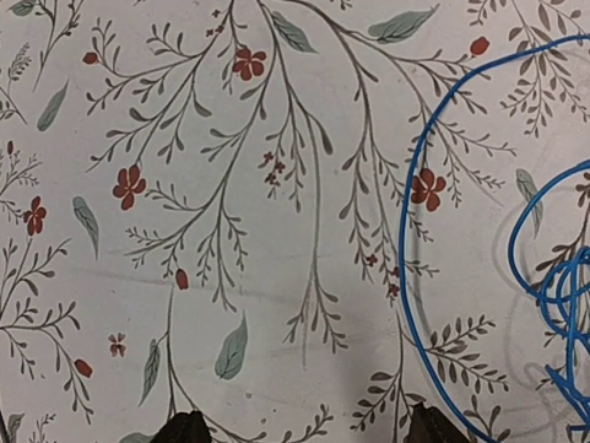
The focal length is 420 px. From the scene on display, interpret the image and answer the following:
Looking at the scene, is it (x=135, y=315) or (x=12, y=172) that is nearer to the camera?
(x=135, y=315)

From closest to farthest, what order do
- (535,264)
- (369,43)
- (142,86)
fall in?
(535,264) → (369,43) → (142,86)

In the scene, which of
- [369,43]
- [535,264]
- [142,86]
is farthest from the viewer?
[142,86]

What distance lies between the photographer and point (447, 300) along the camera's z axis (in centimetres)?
13.8

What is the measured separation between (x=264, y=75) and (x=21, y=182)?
14.2cm

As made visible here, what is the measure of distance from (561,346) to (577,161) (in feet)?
0.23

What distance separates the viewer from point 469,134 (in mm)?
142

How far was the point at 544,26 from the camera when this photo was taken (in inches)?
5.41

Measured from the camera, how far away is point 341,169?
0.497ft

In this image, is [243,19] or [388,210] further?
[243,19]

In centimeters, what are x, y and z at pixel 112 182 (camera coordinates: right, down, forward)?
(-8.2, -1.7, 17.5)

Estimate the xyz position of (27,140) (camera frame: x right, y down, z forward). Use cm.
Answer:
(-14.5, -4.3, 19.3)

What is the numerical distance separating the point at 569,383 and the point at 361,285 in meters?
0.09

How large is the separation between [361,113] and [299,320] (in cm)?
8.0

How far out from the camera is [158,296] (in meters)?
0.16

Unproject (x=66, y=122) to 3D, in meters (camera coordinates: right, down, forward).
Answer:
(-0.116, -0.050, 0.186)

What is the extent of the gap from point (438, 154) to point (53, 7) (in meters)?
0.23

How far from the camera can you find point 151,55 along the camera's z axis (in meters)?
0.18

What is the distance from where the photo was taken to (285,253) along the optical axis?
153mm

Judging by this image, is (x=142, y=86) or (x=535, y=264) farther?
(x=142, y=86)

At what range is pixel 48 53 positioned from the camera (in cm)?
19.7

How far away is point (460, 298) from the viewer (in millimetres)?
137

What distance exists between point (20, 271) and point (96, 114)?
9.1 cm
